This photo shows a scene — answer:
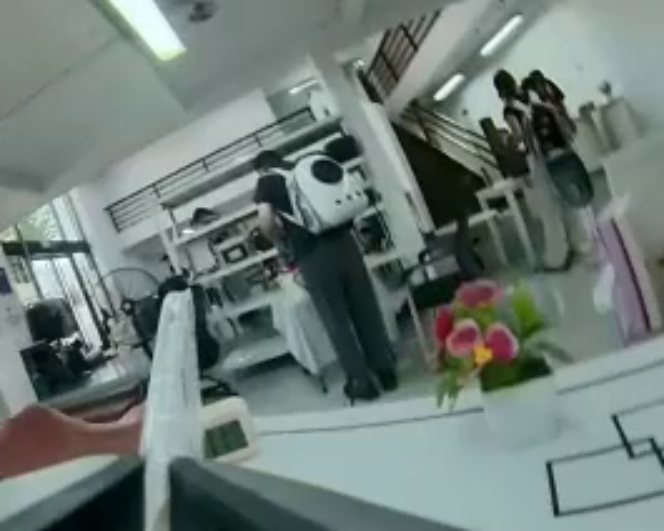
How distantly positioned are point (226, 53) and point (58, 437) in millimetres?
3443

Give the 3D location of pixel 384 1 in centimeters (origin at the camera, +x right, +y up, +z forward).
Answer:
(71.2, 262.7, 363.9)

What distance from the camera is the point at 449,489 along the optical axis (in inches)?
12.99

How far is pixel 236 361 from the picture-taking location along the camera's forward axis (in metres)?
3.232

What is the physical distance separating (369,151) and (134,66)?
220.0cm

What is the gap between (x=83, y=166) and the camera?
11.061 feet

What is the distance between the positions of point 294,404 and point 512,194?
2.438m

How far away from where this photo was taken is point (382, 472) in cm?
38.9

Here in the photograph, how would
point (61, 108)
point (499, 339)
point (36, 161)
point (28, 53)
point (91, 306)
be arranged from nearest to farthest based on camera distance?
1. point (499, 339)
2. point (28, 53)
3. point (61, 108)
4. point (36, 161)
5. point (91, 306)

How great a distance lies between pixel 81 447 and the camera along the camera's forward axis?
1.068 meters

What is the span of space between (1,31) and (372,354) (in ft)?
9.695

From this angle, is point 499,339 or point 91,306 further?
point 91,306

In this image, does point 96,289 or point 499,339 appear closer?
point 499,339

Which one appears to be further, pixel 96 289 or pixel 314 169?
pixel 96 289

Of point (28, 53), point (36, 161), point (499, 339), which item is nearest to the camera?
point (499, 339)

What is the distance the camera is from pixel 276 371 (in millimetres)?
3164

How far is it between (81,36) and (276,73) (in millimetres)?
2074

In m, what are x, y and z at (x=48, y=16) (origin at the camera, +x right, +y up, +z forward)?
(-1.517, 1.564, 1.579)

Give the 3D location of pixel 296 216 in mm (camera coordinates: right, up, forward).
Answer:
(-183, 268, 2112)

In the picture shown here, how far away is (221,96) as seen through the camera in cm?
360.9

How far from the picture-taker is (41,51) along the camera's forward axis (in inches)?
69.98

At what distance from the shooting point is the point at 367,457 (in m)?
0.424

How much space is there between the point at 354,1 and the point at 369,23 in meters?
0.465
